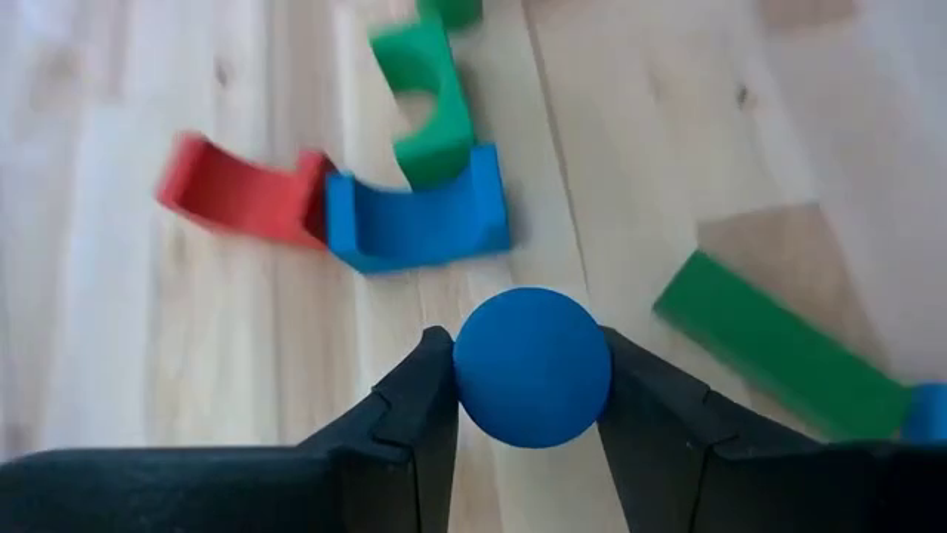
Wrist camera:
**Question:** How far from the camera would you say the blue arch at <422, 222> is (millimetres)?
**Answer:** 180 mm.

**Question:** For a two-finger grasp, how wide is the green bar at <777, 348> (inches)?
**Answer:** 1.0 in.

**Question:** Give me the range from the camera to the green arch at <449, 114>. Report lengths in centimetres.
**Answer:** 17.0 cm.

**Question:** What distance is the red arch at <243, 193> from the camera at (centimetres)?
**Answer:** 19.3 cm.

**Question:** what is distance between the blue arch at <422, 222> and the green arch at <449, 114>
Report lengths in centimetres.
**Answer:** 4.0 cm.

